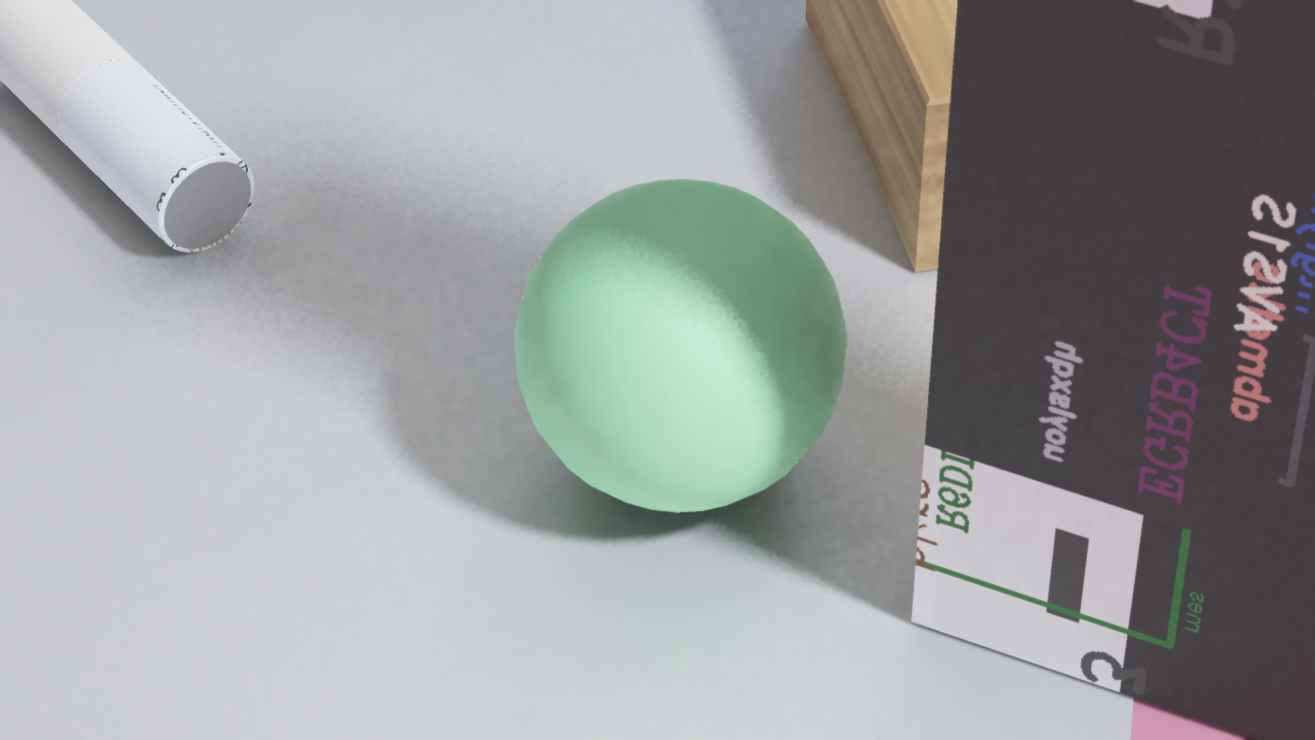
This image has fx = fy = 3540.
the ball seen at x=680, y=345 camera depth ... 0.58 m
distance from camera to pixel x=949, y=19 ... 0.65 m
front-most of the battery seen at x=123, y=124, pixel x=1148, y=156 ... Pixel x=1148, y=156
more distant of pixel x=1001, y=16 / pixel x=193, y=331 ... Pixel x=193, y=331
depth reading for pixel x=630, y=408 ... 0.58 m
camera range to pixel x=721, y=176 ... 0.68 m
